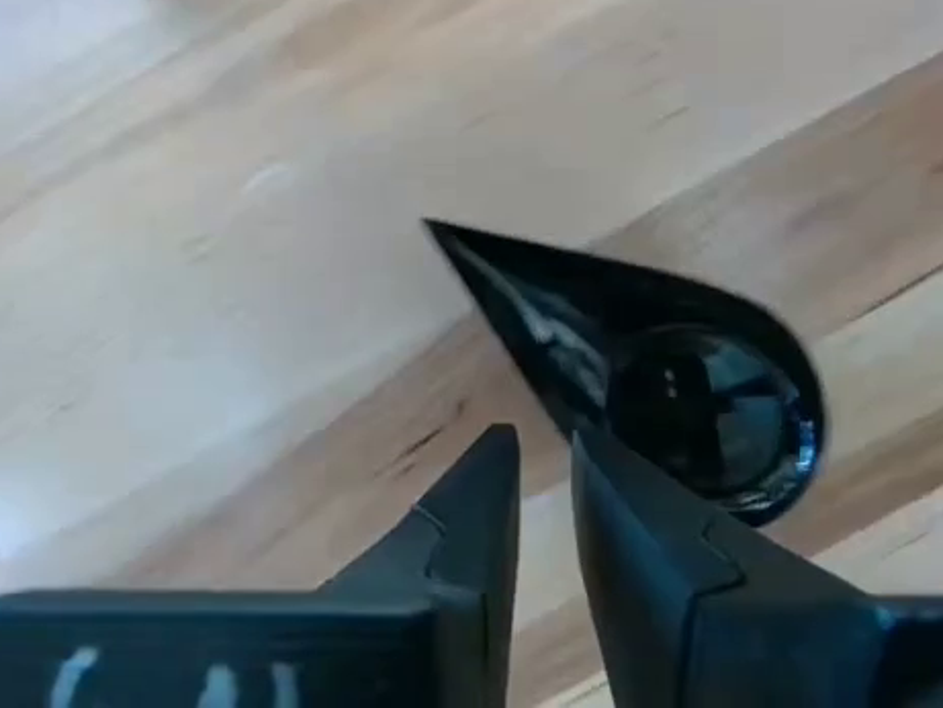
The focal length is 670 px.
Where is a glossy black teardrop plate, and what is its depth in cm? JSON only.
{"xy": [655, 357], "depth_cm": 13.0}
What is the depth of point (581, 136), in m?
0.142
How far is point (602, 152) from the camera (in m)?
0.142
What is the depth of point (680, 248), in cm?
14.4
